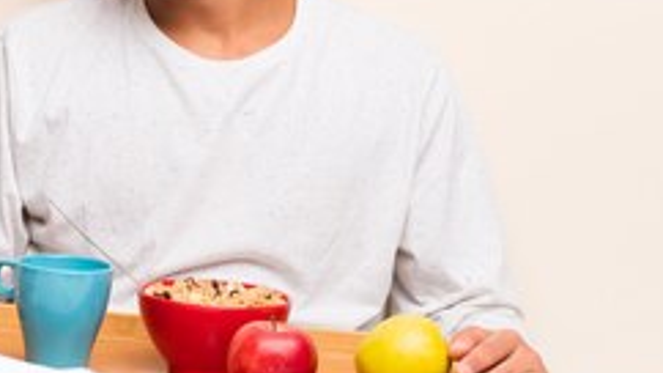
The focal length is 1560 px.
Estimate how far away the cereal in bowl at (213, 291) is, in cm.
153.5
